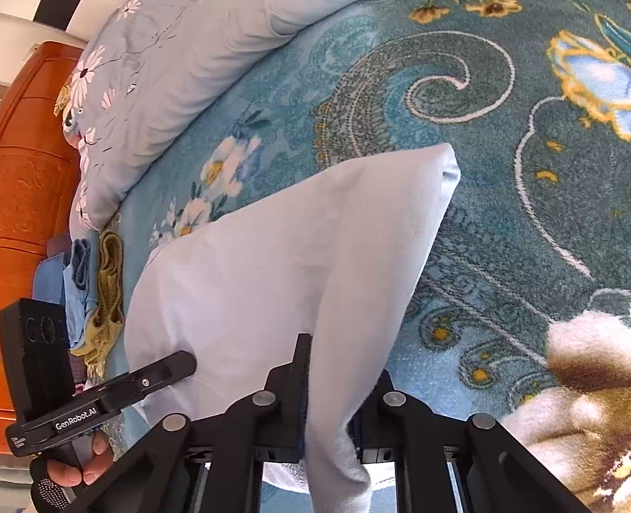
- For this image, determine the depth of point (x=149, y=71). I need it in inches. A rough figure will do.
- 16 in
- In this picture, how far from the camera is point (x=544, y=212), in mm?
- 104 mm
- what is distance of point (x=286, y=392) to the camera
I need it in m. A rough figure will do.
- 0.09 m
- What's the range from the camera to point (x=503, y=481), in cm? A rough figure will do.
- 4 cm
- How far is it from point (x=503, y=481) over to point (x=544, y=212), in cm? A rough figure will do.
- 11 cm
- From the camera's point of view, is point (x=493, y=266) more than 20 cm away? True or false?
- False
